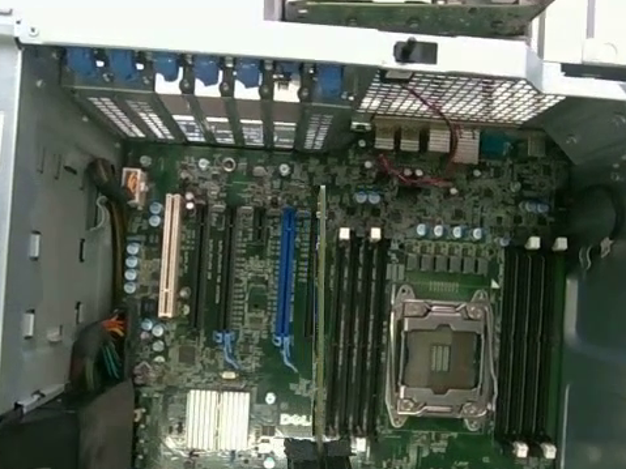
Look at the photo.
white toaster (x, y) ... White toaster not found
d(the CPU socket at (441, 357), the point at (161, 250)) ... 8.5 inches
